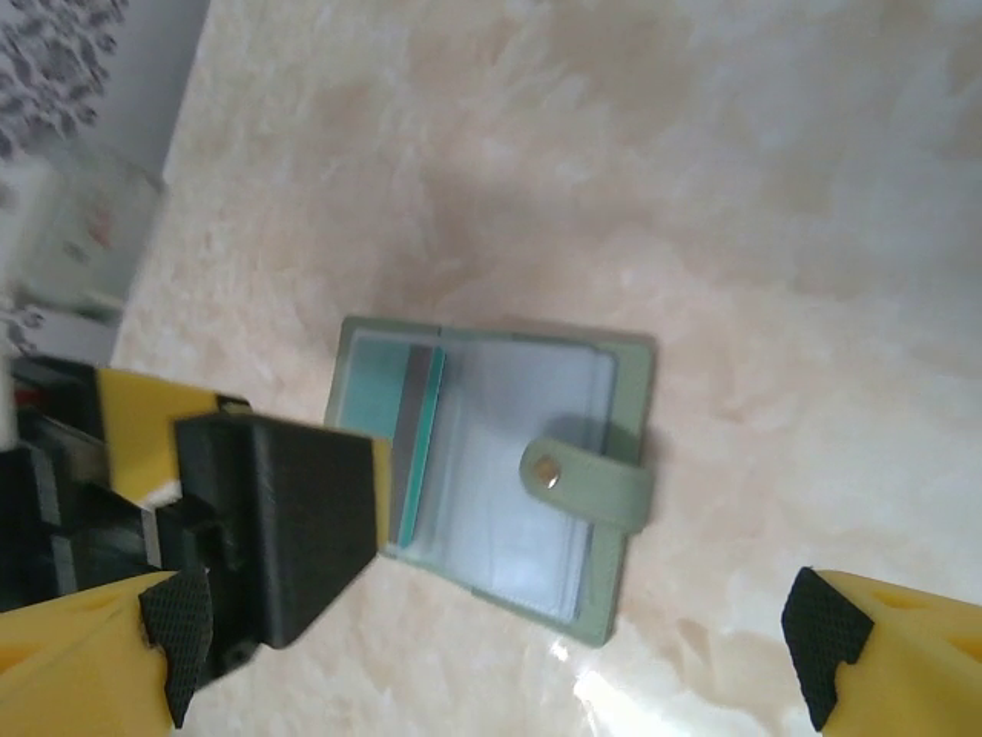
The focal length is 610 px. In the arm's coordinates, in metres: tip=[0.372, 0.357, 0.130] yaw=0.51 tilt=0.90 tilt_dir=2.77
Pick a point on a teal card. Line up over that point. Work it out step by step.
Teal card: pixel (373, 392)
Where the gripper would land: (734, 547)
Gap right in the image ≈ -0.152 m
Gap up in the image ≈ 0.063 m
Image right, in the arm's axes = (cos(yaw), sin(yaw)) = (cos(0.51), sin(0.51)) = (0.873, 0.488)
Image up, in the arm's axes = (-sin(yaw), cos(yaw)) = (-0.488, 0.873)
Move = gap right × image right + gap up × image up = -0.152 × (0.873, 0.488) + 0.063 × (-0.488, 0.873) = (-0.163, -0.019) m
New position = tip + move = (0.372, 0.357) + (-0.163, -0.019) = (0.209, 0.338) m
Length of the move = √((-0.163)² + (-0.019)²) = 0.164 m
Lined up before the move (within 0.02 m)? 0.164 ≥ 0.02, so no
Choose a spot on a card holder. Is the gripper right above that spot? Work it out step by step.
Card holder: pixel (629, 403)
Where the gripper would land: (734, 547)
Gap right in the image ≈ -0.031 m
Gap up in the image ≈ 0.047 m
Image right, in the arm's axes = (cos(yaw), sin(yaw)) = (cos(0.51), sin(0.51)) = (0.873, 0.488)
Image up, in the arm's axes = (-sin(yaw), cos(yaw)) = (-0.488, 0.873)
Move = gap right × image right + gap up × image up = -0.031 × (0.873, 0.488) + 0.047 × (-0.488, 0.873) = (-0.050, 0.026) m
New position = tip + move = (0.372, 0.357) + (-0.050, 0.026) = (0.322, 0.383) m
Length of the move = √((-0.050)² + 0.026²) = 0.056 m
Lined up (within 0.02 m)? 0.056 ≥ 0.02, so no
